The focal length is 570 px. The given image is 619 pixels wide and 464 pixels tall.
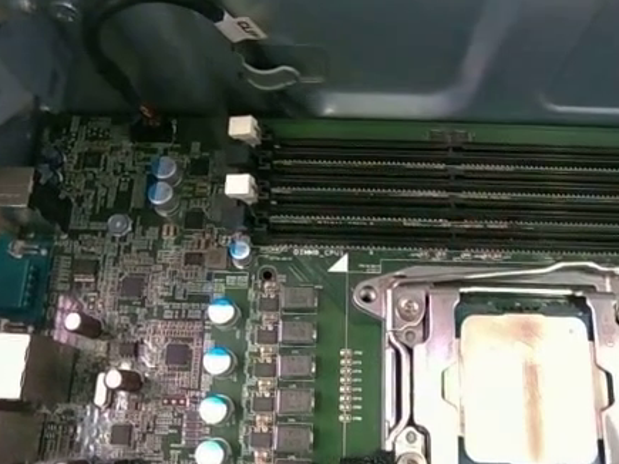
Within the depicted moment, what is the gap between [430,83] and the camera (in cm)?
18.3

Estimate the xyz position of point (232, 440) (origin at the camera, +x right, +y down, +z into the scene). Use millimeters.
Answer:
(-23, 62, 165)

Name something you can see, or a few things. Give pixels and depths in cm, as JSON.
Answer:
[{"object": "cpu cover", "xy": [414, 385], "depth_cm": 16.4}]

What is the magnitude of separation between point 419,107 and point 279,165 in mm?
52

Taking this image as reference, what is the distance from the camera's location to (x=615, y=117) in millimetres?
190

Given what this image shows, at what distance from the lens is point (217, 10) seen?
0.154 meters

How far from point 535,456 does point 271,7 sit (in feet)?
0.472

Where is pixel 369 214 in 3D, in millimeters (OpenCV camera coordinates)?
(20, -6, 185)

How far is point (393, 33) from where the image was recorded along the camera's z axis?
0.526 ft

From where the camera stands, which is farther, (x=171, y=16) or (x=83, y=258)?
(x=83, y=258)

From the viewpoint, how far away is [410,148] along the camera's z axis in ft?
0.630

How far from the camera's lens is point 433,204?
0.603ft

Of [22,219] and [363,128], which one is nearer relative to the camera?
[22,219]

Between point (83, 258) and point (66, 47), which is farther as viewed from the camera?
point (83, 258)

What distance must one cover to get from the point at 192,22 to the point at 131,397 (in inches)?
4.33

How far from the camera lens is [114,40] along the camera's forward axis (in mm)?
163

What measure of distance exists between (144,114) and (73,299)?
0.207 ft

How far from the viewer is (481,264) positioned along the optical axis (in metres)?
0.179
